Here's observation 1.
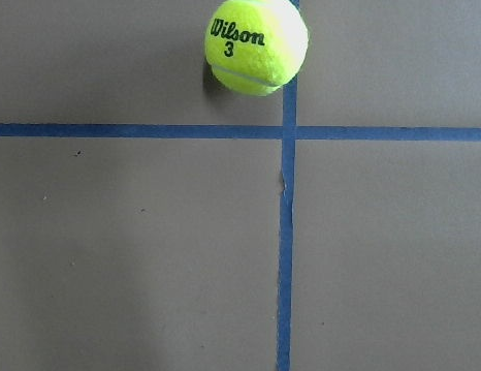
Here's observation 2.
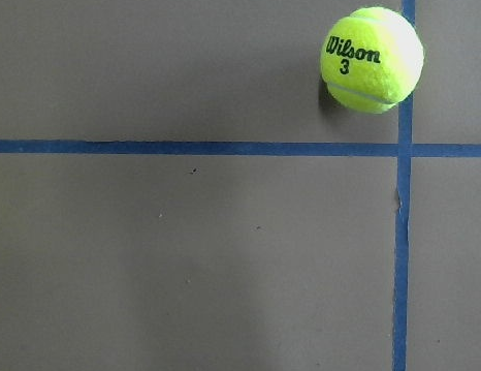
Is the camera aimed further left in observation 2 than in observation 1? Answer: Yes
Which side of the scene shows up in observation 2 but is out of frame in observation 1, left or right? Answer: Left
